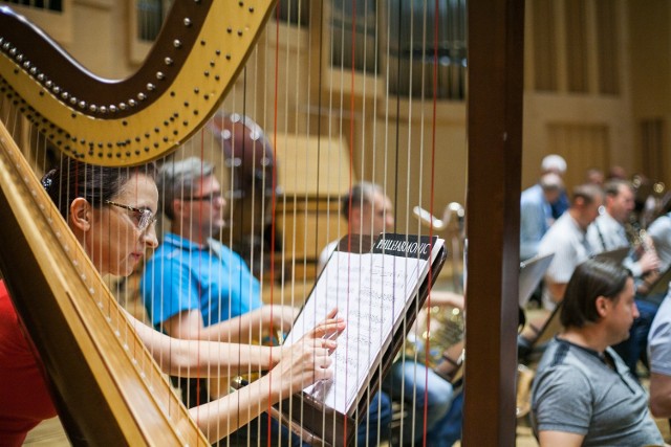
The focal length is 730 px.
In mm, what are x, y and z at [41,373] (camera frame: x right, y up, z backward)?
(-592, -302, -1474)

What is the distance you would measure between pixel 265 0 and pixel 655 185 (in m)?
8.31

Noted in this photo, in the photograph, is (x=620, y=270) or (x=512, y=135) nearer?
(x=512, y=135)

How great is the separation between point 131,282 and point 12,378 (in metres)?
3.37

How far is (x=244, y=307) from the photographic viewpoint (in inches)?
99.8

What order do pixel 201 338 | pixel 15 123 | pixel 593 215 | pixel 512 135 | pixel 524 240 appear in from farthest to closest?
pixel 524 240 → pixel 593 215 → pixel 201 338 → pixel 15 123 → pixel 512 135

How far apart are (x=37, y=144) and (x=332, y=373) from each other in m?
0.97

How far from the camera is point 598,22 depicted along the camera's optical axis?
9.98 m

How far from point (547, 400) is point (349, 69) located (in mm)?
5535

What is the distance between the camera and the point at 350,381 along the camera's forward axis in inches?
47.0

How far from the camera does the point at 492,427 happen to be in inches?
32.4

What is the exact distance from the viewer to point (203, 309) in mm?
2457

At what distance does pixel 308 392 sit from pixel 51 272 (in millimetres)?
638

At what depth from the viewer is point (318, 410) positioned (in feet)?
4.10

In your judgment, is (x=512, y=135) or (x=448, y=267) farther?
(x=448, y=267)

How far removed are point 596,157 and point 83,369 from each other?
9549mm

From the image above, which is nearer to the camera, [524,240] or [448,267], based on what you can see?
[524,240]

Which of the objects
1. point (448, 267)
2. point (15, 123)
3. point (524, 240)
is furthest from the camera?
point (448, 267)

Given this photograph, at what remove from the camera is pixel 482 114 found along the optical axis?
0.82m

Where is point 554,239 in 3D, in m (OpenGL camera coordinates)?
(1.38, -0.10, -4.61)

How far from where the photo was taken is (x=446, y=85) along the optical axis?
8.89 meters

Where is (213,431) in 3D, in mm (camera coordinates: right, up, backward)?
(-232, -397, -1392)

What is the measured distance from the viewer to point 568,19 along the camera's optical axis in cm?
991
